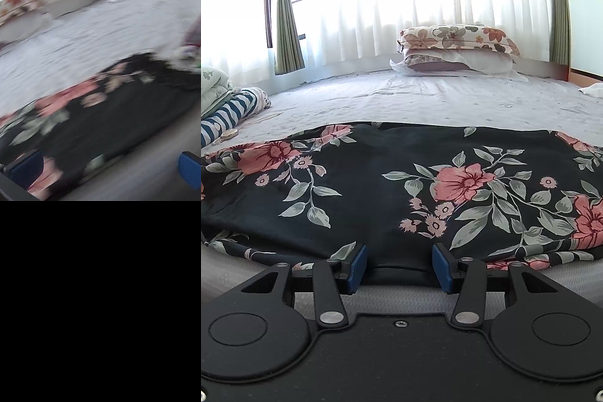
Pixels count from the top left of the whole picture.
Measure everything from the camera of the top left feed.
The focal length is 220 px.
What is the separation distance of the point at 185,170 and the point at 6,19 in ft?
4.449

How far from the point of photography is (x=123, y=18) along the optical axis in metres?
0.736

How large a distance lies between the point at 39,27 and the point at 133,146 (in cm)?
130.9

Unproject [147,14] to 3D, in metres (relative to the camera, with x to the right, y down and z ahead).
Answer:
(0.148, -0.271, 0.642)

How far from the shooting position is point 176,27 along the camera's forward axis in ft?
1.470

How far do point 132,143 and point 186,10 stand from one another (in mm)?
515

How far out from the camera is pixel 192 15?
0.477m

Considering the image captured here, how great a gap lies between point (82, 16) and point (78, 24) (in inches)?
10.54

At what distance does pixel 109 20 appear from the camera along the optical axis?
31.61 inches

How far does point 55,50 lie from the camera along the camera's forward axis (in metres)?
0.708

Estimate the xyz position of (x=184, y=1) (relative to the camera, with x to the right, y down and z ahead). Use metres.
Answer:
(0.278, -0.331, 0.634)

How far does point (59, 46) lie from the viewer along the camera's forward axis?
73.5 cm

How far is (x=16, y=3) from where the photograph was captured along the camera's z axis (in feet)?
3.876

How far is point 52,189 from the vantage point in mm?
135

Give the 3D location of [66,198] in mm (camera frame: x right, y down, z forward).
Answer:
(-23, 64, 133)

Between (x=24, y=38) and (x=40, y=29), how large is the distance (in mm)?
115

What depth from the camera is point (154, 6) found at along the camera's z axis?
2.331 ft
